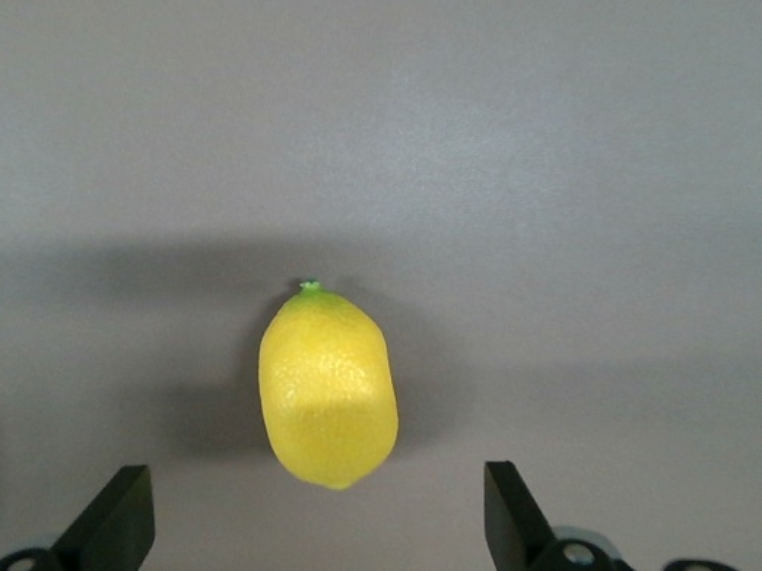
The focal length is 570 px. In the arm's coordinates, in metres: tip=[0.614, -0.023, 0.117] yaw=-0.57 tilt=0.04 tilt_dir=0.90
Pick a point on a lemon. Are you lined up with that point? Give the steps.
Lemon: pixel (326, 389)
Where the gripper would land: (327, 403)
Gap right in the image ≈ 0.000 m
Gap up in the image ≈ 0.006 m
Image right, in the arm's axes = (cos(yaw), sin(yaw)) = (cos(-0.57), sin(-0.57)) = (0.842, -0.540)
Image up, in the arm's axes = (-sin(yaw), cos(yaw)) = (0.540, 0.842)
Move = gap right × image right + gap up × image up = 0.000 × (0.842, -0.540) + 0.006 × (0.540, 0.842) = (0.003, 0.005) m
New position = tip + move = (0.614, -0.023) + (0.003, 0.005) = (0.617, -0.018) m
Distance to move = √(0.003² + 0.005²) = 0.006 m
Lined up (within 0.02 m)? 0.006 < 0.02, so yes
